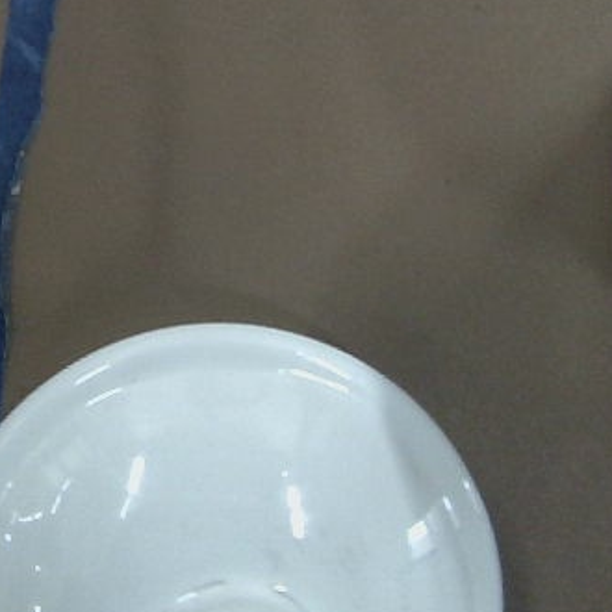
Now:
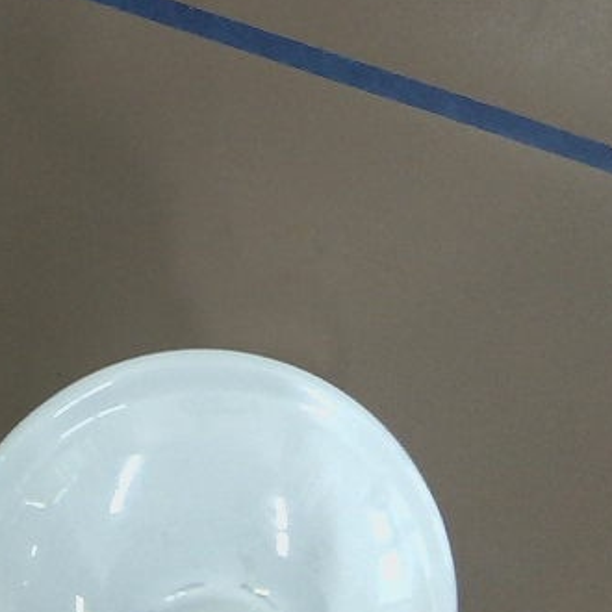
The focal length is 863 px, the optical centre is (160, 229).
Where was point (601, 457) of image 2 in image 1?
out of view
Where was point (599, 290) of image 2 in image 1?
out of view
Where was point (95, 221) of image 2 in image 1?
out of view
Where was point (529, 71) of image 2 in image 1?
out of view
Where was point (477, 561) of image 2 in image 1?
out of view
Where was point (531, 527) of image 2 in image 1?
out of view
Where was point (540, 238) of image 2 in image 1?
out of view
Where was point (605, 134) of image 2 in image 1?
out of view
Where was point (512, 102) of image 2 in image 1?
out of view
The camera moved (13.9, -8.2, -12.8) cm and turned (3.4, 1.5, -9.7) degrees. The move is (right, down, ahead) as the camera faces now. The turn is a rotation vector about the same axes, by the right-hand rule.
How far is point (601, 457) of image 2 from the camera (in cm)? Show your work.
Match in image 1: out of view, so can't triangulate
Depth ≈ 31.7 cm
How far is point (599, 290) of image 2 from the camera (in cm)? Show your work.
Match in image 1: out of view, so can't triangulate
Depth ≈ 31.8 cm
